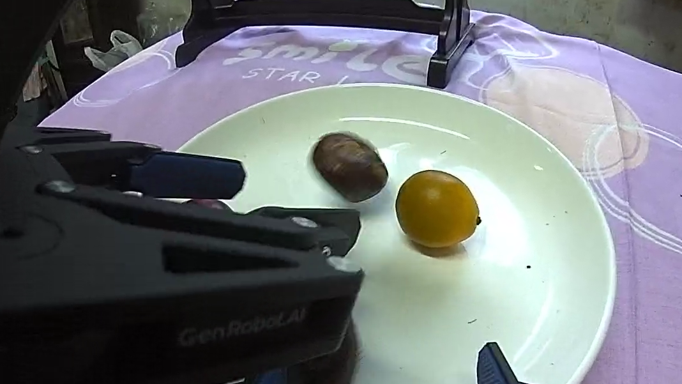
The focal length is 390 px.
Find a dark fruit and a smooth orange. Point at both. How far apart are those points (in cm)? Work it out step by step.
Dark fruit: at (350, 165), depth ≈ 20.7 cm
Smooth orange: at (435, 206), depth ≈ 18.7 cm
Offset in the image plane ≈ 4.9 cm
Depth offset = 20.7 − 18.7 = 2.0 cm
Distance = √(offset in the image plane² + depth offset²) = √(4.9² + 2.0²) = 5.3 cm
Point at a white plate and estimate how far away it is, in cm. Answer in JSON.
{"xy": [531, 284], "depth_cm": 18.9}
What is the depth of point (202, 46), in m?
0.452
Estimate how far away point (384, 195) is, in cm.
23.4
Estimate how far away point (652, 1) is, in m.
0.641
